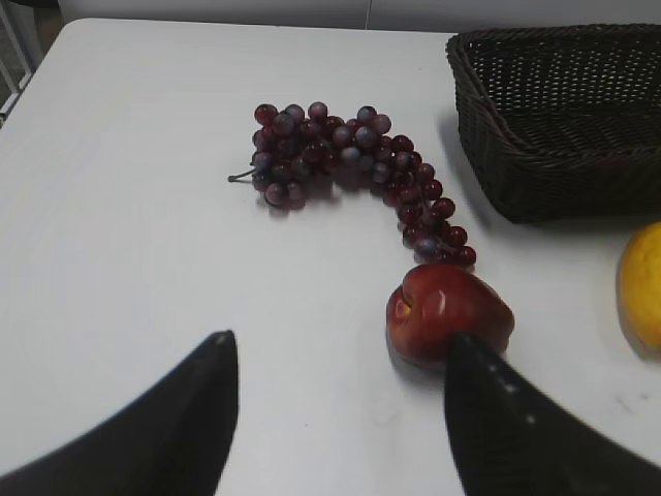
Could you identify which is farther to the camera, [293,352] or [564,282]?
[564,282]

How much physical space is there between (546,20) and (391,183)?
1.404ft

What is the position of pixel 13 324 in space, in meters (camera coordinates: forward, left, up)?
(0.374, 0.233, -0.067)

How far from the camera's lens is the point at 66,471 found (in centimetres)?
6.5

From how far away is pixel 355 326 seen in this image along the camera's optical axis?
0.387 metres

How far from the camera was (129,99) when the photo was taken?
0.551 metres

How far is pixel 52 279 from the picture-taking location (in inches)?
15.77

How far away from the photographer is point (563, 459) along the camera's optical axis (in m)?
0.070

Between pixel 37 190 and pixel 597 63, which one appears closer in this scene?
pixel 37 190

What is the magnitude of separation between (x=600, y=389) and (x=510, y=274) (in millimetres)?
107

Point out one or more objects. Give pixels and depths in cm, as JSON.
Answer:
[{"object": "basket", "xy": [563, 155], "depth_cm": 37.8}, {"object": "dark red apple", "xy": [449, 311], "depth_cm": 32.7}]

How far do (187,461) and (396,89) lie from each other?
0.552m

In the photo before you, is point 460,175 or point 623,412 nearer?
point 623,412

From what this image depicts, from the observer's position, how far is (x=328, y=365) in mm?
366

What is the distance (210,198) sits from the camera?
0.465 m

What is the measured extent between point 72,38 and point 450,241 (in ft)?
1.703

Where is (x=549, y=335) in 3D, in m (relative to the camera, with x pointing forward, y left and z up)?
(0.391, -0.166, -0.078)

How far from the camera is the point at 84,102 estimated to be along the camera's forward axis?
545 mm
